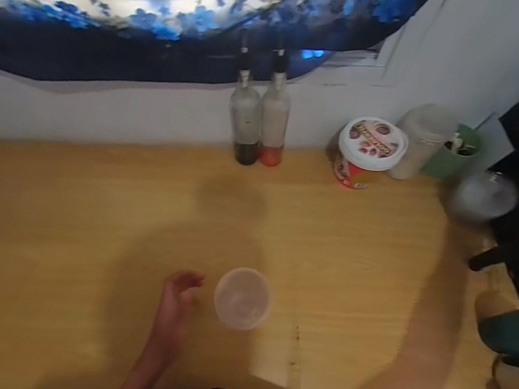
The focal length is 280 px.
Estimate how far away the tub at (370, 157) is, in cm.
63.3
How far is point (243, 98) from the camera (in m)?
0.566
